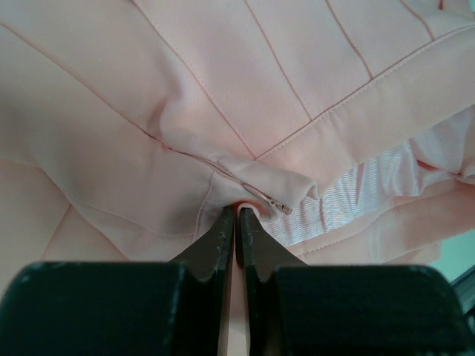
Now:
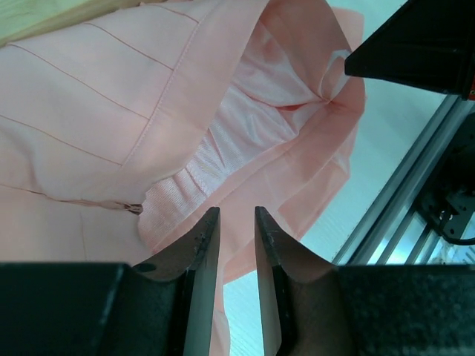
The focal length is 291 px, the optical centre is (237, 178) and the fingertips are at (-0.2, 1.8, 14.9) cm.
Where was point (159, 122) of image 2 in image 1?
[319, 129]
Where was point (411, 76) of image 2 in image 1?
out of view
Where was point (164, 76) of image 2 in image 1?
[358, 79]
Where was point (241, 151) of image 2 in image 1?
[375, 195]
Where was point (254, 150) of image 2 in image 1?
[382, 196]
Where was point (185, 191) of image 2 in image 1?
[304, 215]
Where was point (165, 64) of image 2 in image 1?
[367, 66]
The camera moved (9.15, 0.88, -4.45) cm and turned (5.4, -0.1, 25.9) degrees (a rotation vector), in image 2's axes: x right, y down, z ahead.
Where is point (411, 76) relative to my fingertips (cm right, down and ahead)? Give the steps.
In image 1: out of view, so can't triangulate
Depth ≈ 18.0 cm
Right of the camera ≈ 10.9 cm
Down from the camera ≈ -6.4 cm
Offset = (right, down, depth) - fingertips = (10.9, -6.4, 18.0) - (-0.2, 1.8, 14.9) = (11.1, -8.2, 3.1) cm
If I closed now, would that point be between the fingertips? no
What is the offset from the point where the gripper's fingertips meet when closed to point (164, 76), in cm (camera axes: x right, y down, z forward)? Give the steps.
In image 1: (358, 79)
Lens distortion: small
Corrected for the turn = (358, 79) rotated by (-5.4, 0.1, -25.9) degrees = (307, 67)
Shift in x = 307 - 164 = 143 px
Pixels from centre = 307 - 237 = 70 px
Depth = (focal length × move right - pixels from centre × move ahead) / shift = (291 × 9.15 - 70 × (-4.45)) / 143 = (2662.65 - (-311.5)) / 143 = 2974.15 / 143 = 20.8 cm
Right of the camera = (x - centre x) × depth / focal length = (164 - 237) × 20.8 / 291 = -5.2 cm
Down from the camera = (y - centre y) × depth / focal length = (76 - 178) × 20.8 / 291 = -7.3 cm
Offset = (right, down, depth) - fingertips = (-5.2, -7.3, 20.8) - (-0.2, 1.8, 14.9) = (-5.0, -9.1, 5.9) cm
If I closed now, would that point be between the fingertips? no
